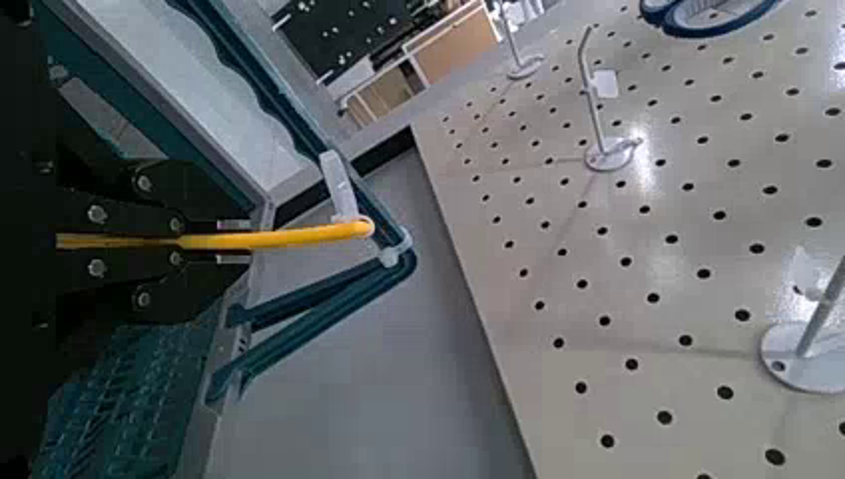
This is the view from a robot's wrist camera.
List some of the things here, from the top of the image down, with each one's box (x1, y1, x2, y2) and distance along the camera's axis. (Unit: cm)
- white pegboard: [415, 0, 845, 479], 24.1 cm
- white metal peg hook: [498, 0, 544, 80], 44.0 cm
- white metal peg hook: [578, 26, 642, 172], 31.4 cm
- white metal peg hook: [761, 247, 845, 395], 18.6 cm
- teal plastic basket: [32, 305, 219, 479], 23.8 cm

